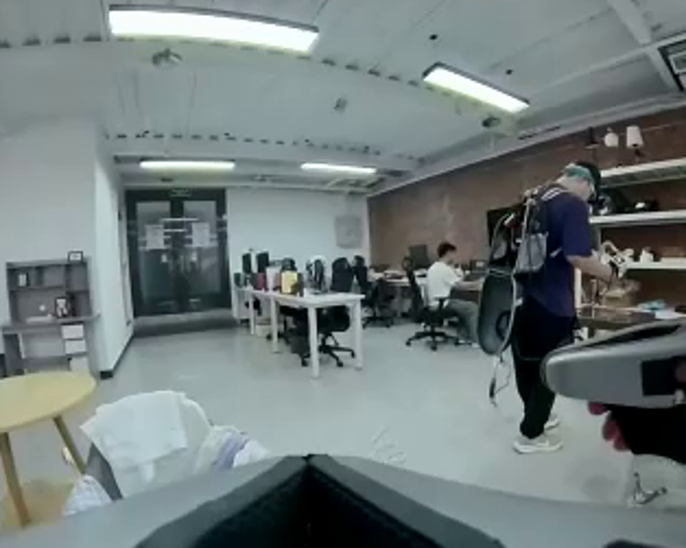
Q1. Point (400, 300) farther than point (29, 79) by, in m? Round it.
A1. 4.2

Q2. Depth estimate for point (370, 372), please. Measure in m. Round it.
A2. 3.2

Q3. Judging from the image, how far is point (387, 356) from point (348, 271), in m? Round it.
A3. 1.1

Q4. does point (470, 263) sit further than 10 m away from the lens
Write 1 for yes and 0 for no.
A4. 0

Q5. What's the depth of point (348, 271) in this frame, in m? Round it.
A5. 3.7

Q6. Can you tell if point (387, 356) is more than 1.6 m away from the camera? Write 1 for yes and 0 for no.
A6. 1

Q7. From where this photo was taken, how far away is point (16, 380), in m? Round it.
A7. 0.9

